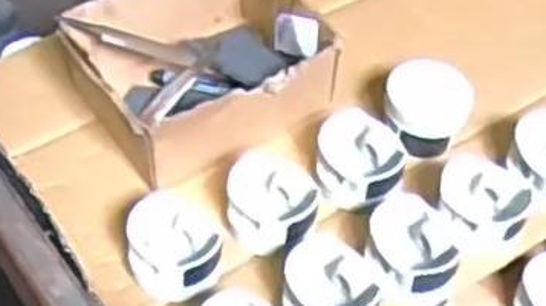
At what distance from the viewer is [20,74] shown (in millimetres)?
967

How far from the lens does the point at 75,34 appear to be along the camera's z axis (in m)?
0.878

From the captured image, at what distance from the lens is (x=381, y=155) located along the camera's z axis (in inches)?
34.26

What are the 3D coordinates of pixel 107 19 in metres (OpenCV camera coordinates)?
(-0.151, -0.122, 0.900)

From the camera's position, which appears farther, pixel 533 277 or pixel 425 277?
pixel 533 277

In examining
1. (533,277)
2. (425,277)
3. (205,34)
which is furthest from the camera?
(205,34)

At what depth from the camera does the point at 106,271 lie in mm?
826

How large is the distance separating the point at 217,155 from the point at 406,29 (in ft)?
0.868

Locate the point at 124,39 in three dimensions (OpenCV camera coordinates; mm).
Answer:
(-134, -103, 891)

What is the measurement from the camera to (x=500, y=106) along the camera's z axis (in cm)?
96.1

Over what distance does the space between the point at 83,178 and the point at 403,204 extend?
0.939ft

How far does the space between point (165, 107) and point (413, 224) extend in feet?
0.809

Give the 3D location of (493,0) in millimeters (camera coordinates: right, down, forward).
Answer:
(230, -159, 1050)

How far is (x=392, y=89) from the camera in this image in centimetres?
89.3

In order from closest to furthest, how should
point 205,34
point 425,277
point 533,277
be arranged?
point 425,277, point 533,277, point 205,34

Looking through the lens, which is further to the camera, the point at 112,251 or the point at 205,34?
the point at 205,34

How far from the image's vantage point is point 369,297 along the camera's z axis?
2.532ft

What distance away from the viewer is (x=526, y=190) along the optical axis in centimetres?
83.9

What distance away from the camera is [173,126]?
82.7cm

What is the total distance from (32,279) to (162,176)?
1.270ft

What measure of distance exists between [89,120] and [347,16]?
28.8 cm

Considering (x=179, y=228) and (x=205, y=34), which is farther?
(x=205, y=34)

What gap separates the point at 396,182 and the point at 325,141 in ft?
0.233
